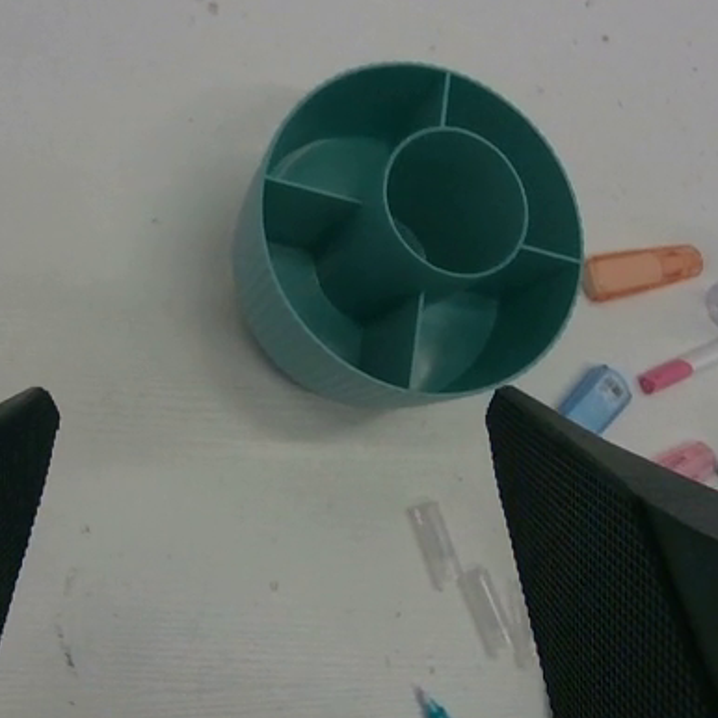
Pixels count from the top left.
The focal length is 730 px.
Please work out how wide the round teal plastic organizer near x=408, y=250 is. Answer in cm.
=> 15.7 centimeters
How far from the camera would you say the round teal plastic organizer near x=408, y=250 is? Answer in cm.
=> 27.1 centimeters
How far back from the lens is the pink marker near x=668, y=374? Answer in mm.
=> 423 millimeters
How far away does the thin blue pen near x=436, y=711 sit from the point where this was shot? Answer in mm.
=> 351 millimeters
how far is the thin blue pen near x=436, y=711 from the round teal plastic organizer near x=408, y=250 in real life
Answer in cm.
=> 23.3 centimeters
